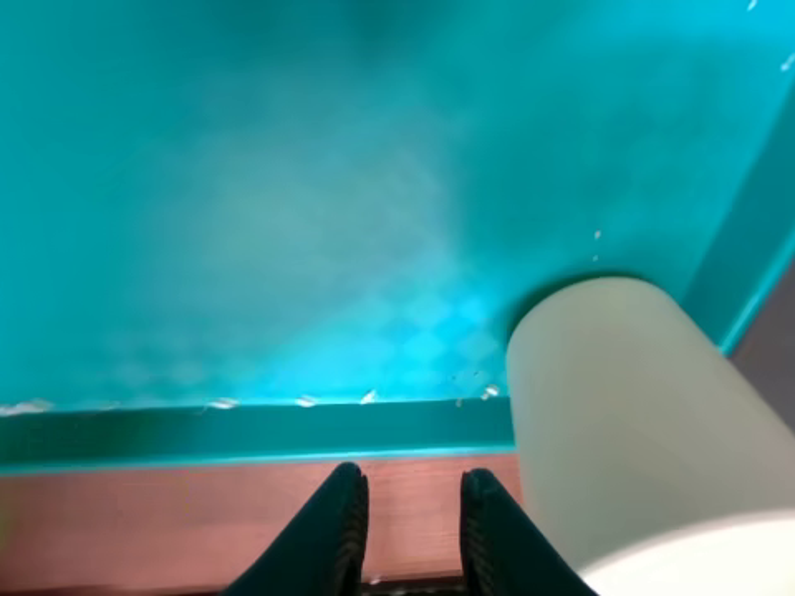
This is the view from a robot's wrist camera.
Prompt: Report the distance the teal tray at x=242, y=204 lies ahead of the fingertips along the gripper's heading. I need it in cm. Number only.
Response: 6.6

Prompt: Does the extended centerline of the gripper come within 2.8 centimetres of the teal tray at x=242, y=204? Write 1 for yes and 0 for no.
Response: 0

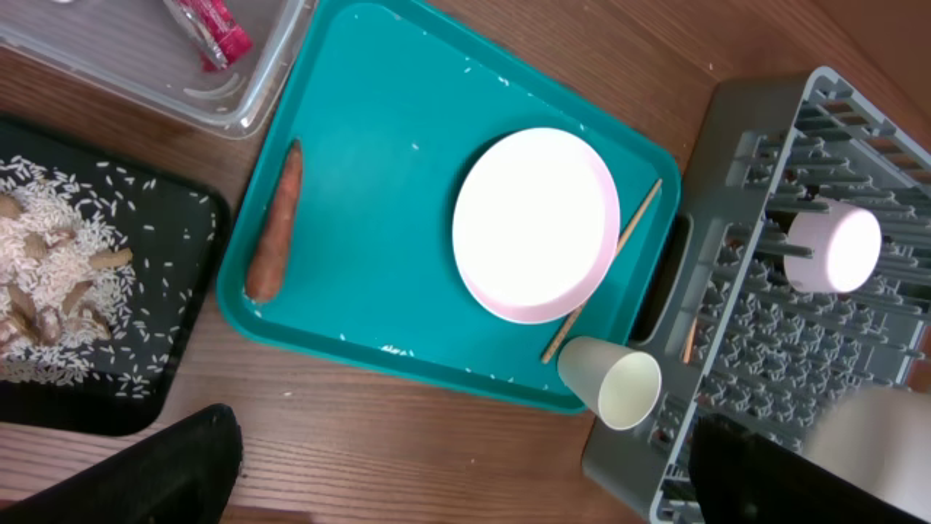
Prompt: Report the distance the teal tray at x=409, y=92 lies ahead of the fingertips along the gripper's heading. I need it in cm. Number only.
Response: 35.1

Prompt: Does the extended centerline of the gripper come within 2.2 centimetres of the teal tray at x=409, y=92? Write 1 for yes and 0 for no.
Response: 0

